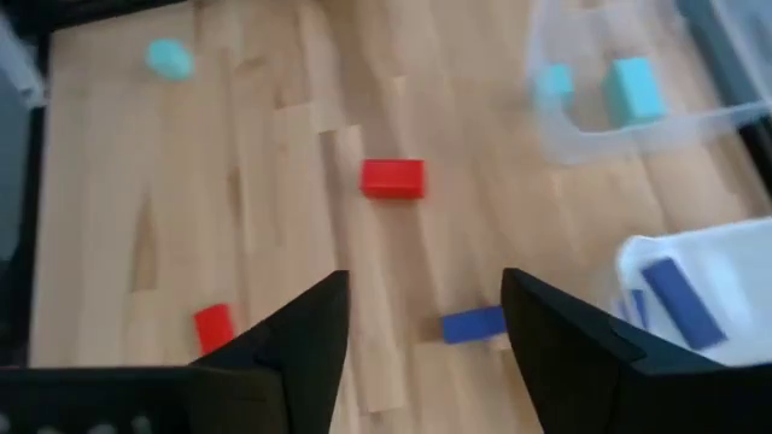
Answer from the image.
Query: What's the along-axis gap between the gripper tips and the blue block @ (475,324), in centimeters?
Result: 18.8 centimeters
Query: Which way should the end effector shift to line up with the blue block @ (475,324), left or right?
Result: right
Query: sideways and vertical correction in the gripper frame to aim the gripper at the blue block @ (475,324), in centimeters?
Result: right: 6.1 centimeters, down: 15.0 centimeters
